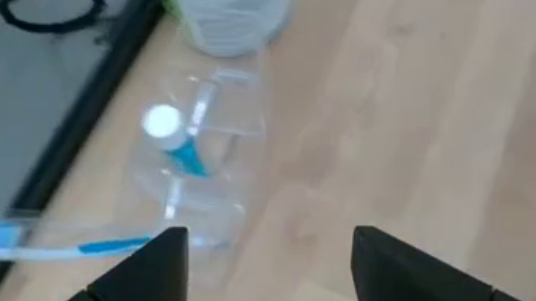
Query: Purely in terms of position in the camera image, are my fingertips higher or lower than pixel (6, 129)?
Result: lower
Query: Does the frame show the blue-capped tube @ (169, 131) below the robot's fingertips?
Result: no
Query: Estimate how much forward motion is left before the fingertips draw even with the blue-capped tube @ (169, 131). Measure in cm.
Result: 19.2 centimeters
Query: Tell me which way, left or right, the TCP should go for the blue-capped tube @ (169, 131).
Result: left
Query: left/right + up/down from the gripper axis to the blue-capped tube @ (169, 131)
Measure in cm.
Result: 4.3 centimeters left, 3.4 centimeters down
